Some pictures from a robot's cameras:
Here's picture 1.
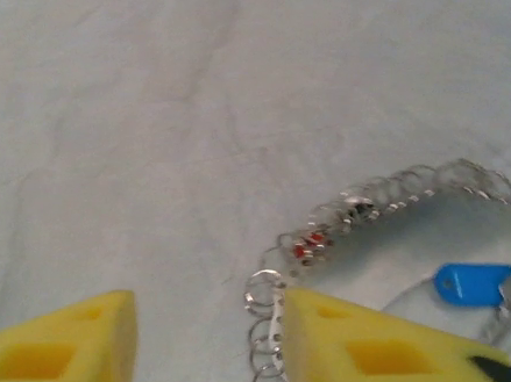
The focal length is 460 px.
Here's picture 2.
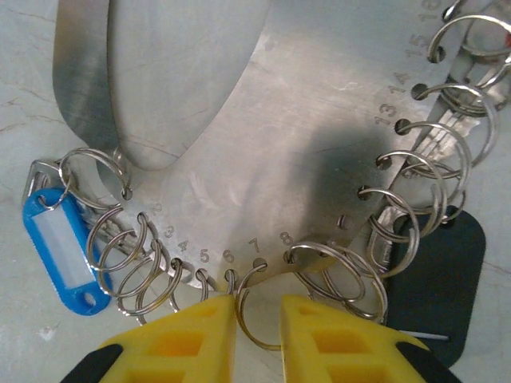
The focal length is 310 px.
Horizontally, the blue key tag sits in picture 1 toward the right.
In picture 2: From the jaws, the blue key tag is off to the left as seen in the photo.
